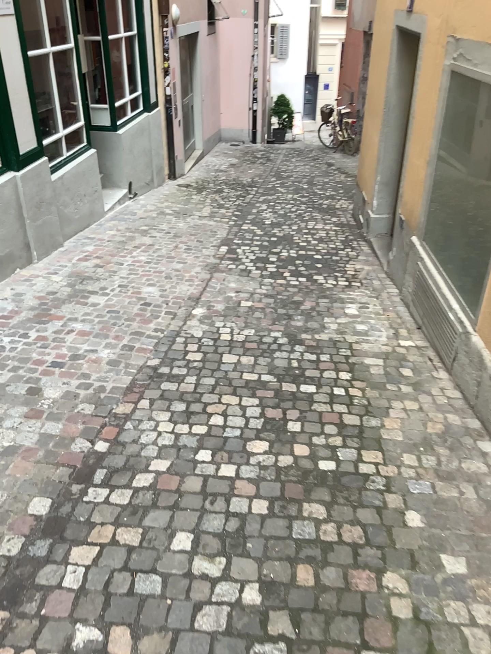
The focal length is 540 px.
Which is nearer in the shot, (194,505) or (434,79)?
(194,505)

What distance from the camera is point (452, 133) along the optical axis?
331 centimetres

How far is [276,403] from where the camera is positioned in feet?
9.64

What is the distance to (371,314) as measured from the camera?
4.07 meters

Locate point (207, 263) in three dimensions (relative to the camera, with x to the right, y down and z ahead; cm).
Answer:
(-33, -51, 486)

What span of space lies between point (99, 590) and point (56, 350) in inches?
72.0

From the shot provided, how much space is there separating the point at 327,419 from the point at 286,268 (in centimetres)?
227

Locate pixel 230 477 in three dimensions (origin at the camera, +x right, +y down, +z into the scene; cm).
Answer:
(-6, 69, 238)

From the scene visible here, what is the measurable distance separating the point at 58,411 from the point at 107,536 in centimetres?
92

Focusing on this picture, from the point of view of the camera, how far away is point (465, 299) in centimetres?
316

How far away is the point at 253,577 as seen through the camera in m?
1.90

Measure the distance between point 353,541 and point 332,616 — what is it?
34 cm

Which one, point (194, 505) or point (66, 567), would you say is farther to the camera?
point (194, 505)

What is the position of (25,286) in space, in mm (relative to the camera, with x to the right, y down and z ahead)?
(-1736, -268, 4309)

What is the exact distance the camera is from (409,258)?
13.9 feet

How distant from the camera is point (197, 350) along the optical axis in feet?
11.4

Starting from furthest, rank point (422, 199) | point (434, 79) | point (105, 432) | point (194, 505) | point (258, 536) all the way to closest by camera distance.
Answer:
point (422, 199) > point (434, 79) > point (105, 432) > point (194, 505) > point (258, 536)

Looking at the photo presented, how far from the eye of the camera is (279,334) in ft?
12.2

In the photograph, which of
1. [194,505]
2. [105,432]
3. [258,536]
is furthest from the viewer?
[105,432]

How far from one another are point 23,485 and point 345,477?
1379 mm

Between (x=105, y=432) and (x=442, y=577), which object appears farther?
(x=105, y=432)

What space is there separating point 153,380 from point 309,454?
105cm

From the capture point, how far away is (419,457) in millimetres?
2537
